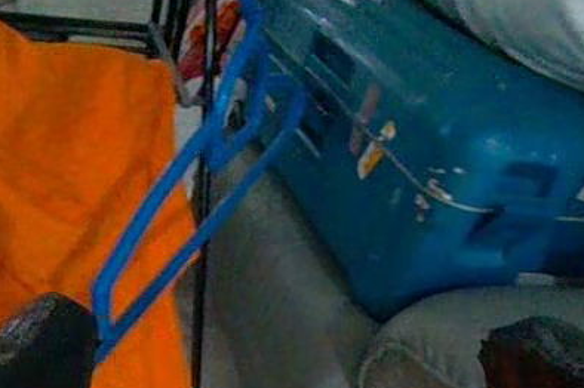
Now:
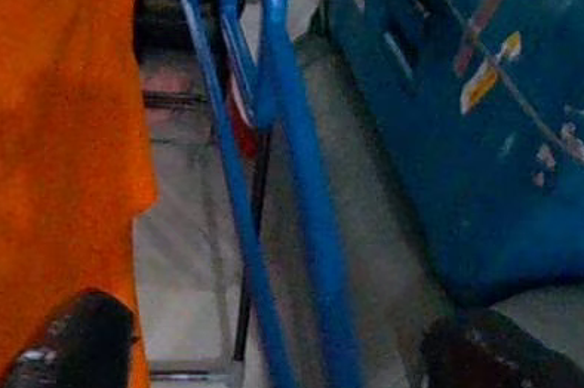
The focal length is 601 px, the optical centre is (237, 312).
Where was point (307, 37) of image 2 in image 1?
[229, 131]
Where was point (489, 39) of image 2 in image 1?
[373, 127]
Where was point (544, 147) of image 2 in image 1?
[420, 196]
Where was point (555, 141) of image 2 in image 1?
[426, 191]
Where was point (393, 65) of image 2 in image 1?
[303, 150]
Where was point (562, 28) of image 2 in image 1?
[419, 118]
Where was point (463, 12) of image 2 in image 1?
[351, 109]
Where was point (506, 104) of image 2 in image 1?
[390, 169]
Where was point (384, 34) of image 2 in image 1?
[295, 128]
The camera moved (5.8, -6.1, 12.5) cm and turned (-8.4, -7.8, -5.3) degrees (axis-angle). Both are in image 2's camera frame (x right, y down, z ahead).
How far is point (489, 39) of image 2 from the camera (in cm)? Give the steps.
In image 1: (373, 127)
Lens distortion: small
Corrected for the turn = (373, 127) rotated by (8.4, 7.8, 5.3) degrees = (496, 33)
Parallax in x = 496 - 489 = 7 px, too small to triangulate
Estimated depth ≈ 45.2 cm
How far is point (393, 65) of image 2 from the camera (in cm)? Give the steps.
In image 1: (303, 150)
Lens distortion: small
Corrected for the turn = (303, 150) rotated by (8.4, 7.8, 5.3) degrees = (414, 56)
Parallax in x = 414 - 393 = 21 px
Pixels from centre = 414 - 237 = 177 px
Depth = (focal length · move right - pixels from centre · move ahead) / parallax = (601 · 5.8 - 177 · 12.5) / 21 = (3485.8 - 2212.5) / 21 = 1273.3 / 21 = 60.6 cm
